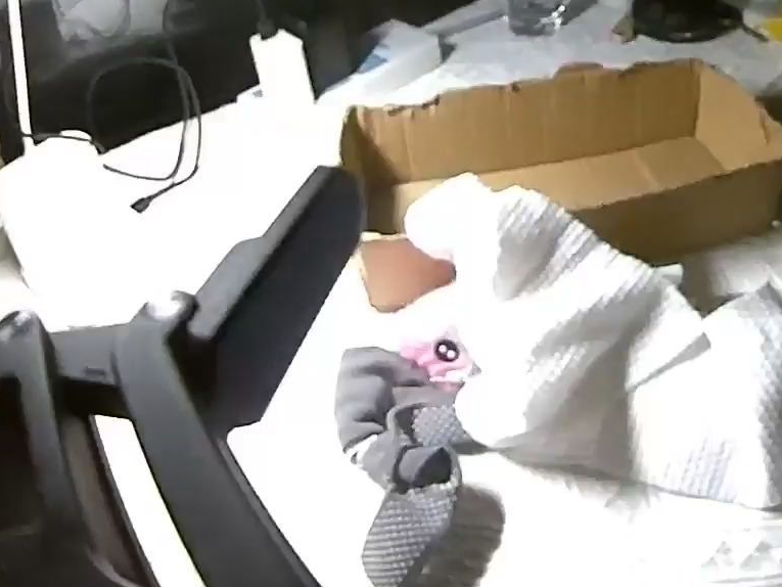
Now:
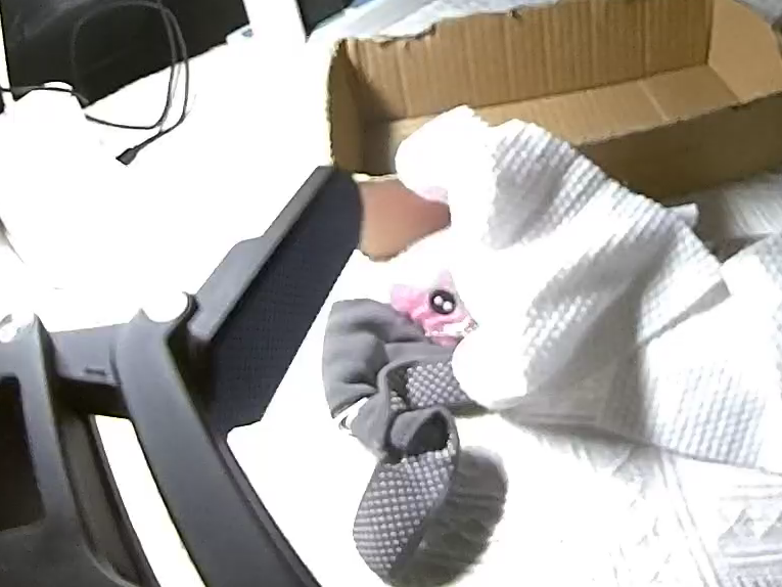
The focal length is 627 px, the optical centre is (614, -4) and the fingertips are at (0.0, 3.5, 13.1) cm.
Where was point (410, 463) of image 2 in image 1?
[416, 494]
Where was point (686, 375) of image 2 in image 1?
[670, 419]
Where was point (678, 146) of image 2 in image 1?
[665, 212]
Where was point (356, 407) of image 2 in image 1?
[366, 443]
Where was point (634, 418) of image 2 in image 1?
[622, 458]
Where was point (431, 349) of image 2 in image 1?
[436, 393]
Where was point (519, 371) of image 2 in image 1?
[518, 412]
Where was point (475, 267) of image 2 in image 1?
[478, 317]
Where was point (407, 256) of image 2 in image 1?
[414, 308]
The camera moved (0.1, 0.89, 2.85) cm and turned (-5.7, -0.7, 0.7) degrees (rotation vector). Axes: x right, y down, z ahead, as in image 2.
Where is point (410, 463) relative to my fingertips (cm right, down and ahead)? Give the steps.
Match in image 1: (416, 494)
Lens distortion: too large to triangulate
Depth by eye: about 18.0 cm
Right of the camera: about -7.8 cm
Down from the camera: about 17.8 cm
From the fingertips = (right, down, depth) - fingertips = (-7.8, 17.8, 18.0) - (0.0, 3.5, 13.1) = (-7.8, 14.3, 4.9) cm
Would the fingertips close on that exact spot? no
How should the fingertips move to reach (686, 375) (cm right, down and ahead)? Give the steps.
Match in image 1: (670, 419)
Lens distortion: too large to triangulate
Depth by eye: about 22.3 cm
Right of the camera: about 3.0 cm
Down from the camera: about 15.7 cm
From the fingertips = (right, down, depth) - fingertips = (3.0, 15.7, 22.3) - (0.0, 3.5, 13.1) = (3.0, 12.2, 9.2) cm
Would the fingertips close on that exact spot? no
